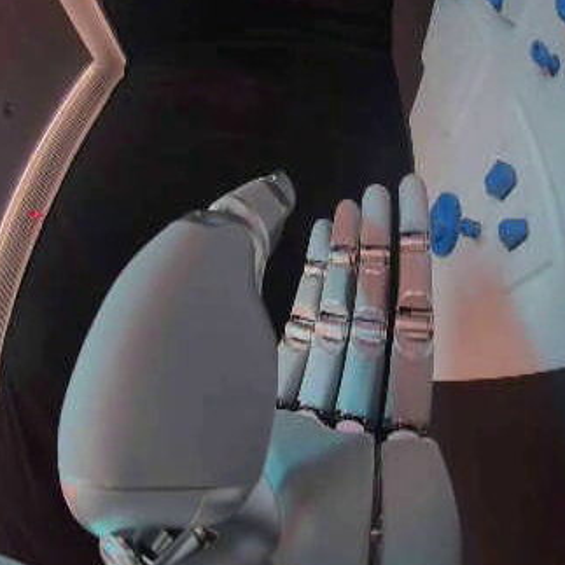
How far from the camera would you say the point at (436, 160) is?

Depth: 27.7 cm.

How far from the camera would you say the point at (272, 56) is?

Depth: 95.1 cm.

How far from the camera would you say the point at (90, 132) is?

Depth: 109.9 cm.

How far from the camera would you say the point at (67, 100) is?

Depth: 94.2 cm.

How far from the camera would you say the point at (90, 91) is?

Depth: 106.5 cm.

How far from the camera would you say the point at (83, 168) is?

Depth: 100.4 cm.

